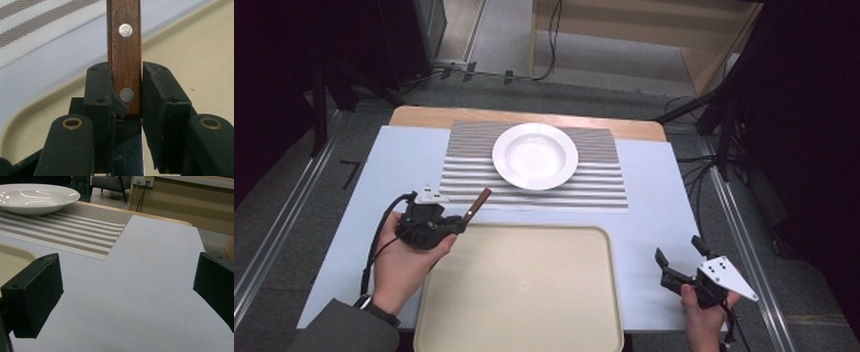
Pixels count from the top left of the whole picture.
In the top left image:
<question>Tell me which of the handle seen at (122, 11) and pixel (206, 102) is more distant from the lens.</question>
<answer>pixel (206, 102)</answer>
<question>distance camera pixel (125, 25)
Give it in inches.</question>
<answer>around 3.9in</answer>
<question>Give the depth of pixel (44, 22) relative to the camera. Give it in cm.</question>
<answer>around 20.1cm</answer>
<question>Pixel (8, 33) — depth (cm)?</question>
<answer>around 19.2cm</answer>
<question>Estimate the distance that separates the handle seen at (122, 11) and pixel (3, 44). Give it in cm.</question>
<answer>around 12.6cm</answer>
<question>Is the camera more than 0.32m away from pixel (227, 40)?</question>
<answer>no</answer>
